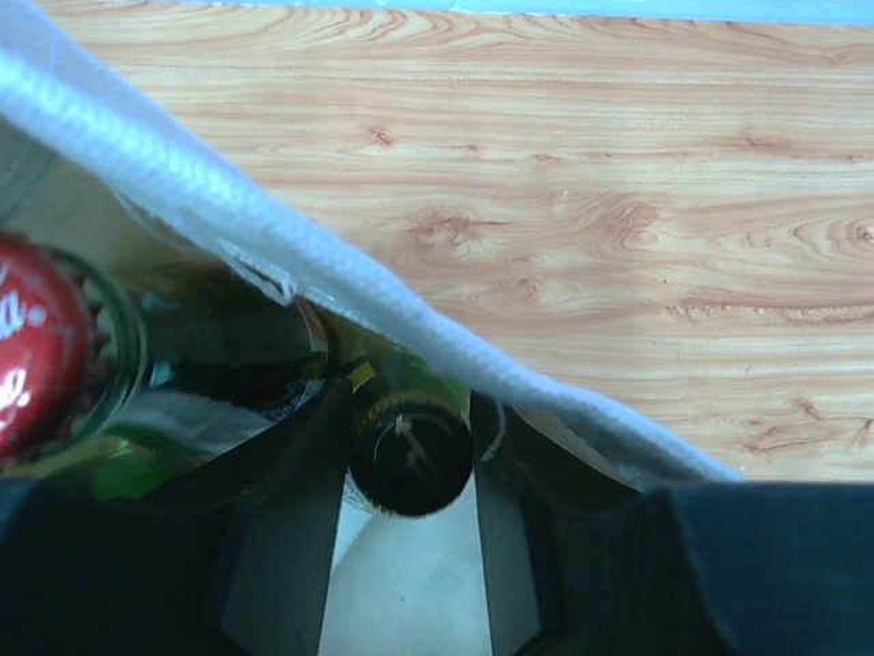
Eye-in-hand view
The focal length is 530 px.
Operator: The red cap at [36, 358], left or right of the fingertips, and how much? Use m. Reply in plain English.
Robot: 0.037 meters left, roughly.
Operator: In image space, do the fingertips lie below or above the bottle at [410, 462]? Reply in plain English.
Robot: In the shot, the fingertips are above the bottle at [410, 462].
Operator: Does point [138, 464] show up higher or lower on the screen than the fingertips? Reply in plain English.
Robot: In the image, point [138, 464] appears lower than the fingertips.
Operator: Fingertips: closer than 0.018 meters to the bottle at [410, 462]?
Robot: no
